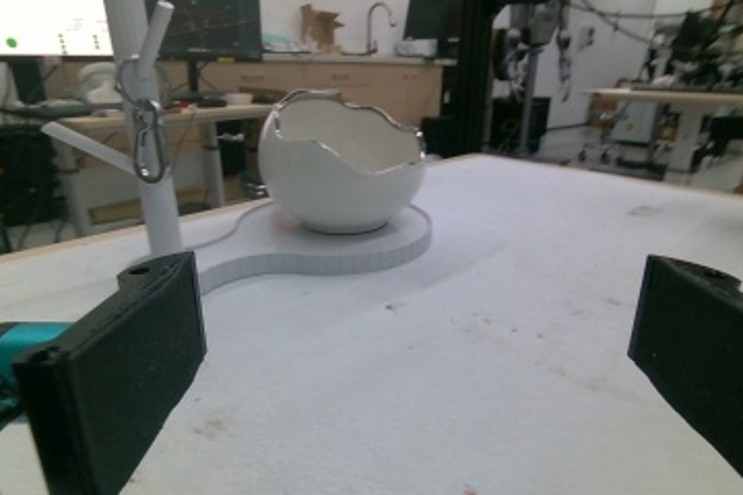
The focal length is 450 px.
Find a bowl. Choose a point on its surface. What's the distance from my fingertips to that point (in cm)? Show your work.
Where the fingertips would meet: pixel (409, 277), depth: about 11.4 cm
Bowl: pixel (343, 168), depth: about 31.2 cm
Forward = object depth - fingertip depth = 31.2 - 11.4 = 19.8 cm
Right of the fingertips: about -2.9 cm
Down from the fingertips: about -6.3 cm
Straight-line distance = sqrt(forward^2 + right^2 + down^2) = sqrt(19.8^2 + (-2.9)^2 + (-6.3)^2) = 21.0 cm
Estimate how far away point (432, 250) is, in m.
0.368
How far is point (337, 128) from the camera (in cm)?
40.0
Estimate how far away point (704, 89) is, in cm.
180.5
